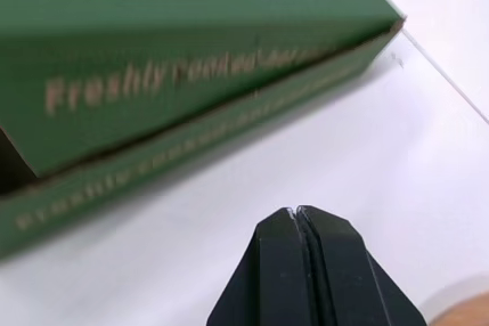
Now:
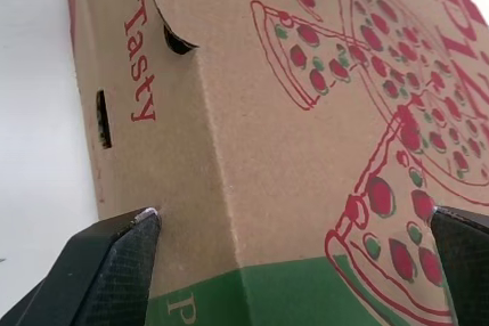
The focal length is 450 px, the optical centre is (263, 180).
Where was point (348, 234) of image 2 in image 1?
out of view
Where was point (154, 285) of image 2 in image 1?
out of view
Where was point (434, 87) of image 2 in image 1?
out of view
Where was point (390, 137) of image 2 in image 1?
out of view
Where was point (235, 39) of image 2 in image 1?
out of view
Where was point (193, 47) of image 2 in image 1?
out of view
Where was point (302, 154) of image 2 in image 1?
out of view
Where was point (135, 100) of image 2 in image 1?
out of view
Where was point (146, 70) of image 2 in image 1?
out of view
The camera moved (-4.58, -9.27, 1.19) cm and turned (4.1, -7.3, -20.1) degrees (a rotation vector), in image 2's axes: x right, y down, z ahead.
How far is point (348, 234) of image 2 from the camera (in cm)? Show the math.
In image 1: out of view, so can't triangulate
Estimated depth ≈ 10.6 cm
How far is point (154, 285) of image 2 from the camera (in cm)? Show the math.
In image 1: out of view, so can't triangulate
Estimated depth ≈ 10.4 cm
